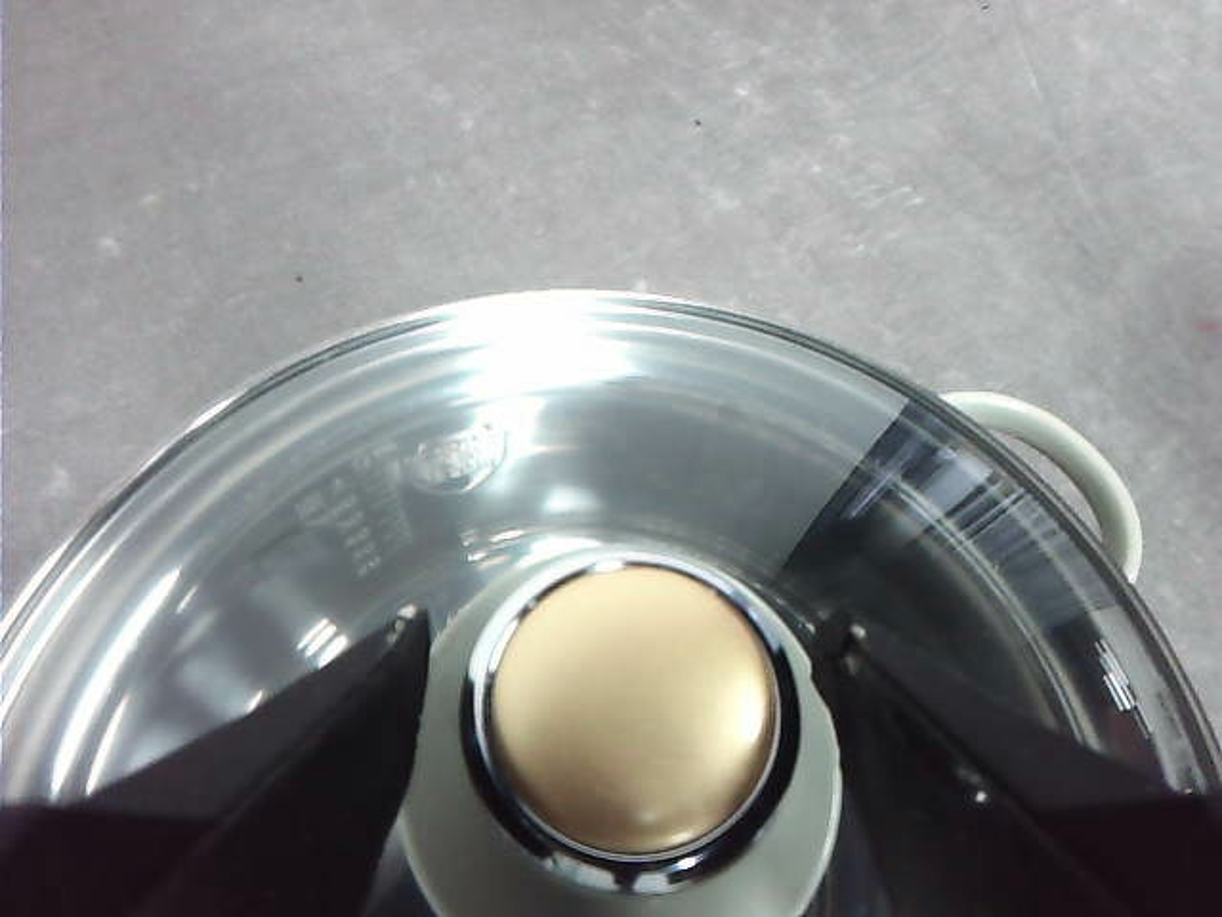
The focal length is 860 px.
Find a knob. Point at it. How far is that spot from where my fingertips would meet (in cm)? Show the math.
Where the fingertips would meet: pixel (625, 635), depth ≈ 13.3 cm
Knob: pixel (631, 713), depth ≈ 11.5 cm
Forward = object depth - fingertip depth = 11.5 - 13.3 = -1.8 cm
Right of the fingertips ≈ 0.1 cm
Down from the fingertips ≈ 0.7 cm
Total distance = √(forward² + right² + down²) = √((-1.8)² + 0.1² + 0.7²) = 1.9 cm
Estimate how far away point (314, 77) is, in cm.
47.2
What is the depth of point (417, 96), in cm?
46.9
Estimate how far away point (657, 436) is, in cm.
23.3
